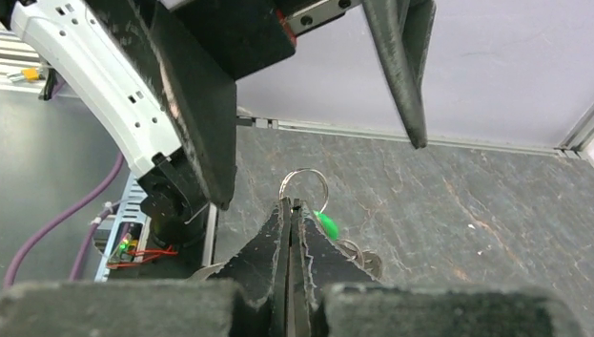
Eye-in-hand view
Q1. Tell me the distance from the viewpoint to the spot at (x=276, y=243). Roughly is fine. Tell me briefly.
A1. Maybe 101 mm.

Q2. Tell me the distance from the viewpoint to the spot at (x=361, y=192). Roughly is fine. Tell me briefly.
A2. Maybe 641 mm.

Q3. Tell me the distance from the viewpoint to the spot at (x=289, y=89). Roughly is fine. Tell me briefly.
A3. Maybe 752 mm.

Q4. Tell me the distance from the viewpoint to the spot at (x=311, y=59). Roughly is fine. Tell me briefly.
A4. Maybe 711 mm.

Q5. Tell me the distance from the viewpoint to the spot at (x=467, y=247). Roughly is fine. Tell me briefly.
A5. Maybe 599 mm.

Q6. Tell me the distance from the viewpoint to the spot at (x=557, y=22). Roughly is fine. Tell me briefly.
A6. Maybe 676 mm.

